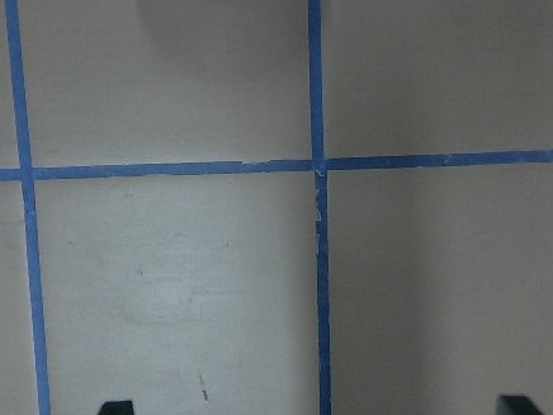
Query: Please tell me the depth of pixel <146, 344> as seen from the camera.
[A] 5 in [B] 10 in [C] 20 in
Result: C
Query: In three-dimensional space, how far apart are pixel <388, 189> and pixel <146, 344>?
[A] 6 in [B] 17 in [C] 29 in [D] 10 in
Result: D
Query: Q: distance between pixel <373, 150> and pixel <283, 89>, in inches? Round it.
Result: 3 in
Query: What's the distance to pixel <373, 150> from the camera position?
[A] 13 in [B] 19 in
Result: B
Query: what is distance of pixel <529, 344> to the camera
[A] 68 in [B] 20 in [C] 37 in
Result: B
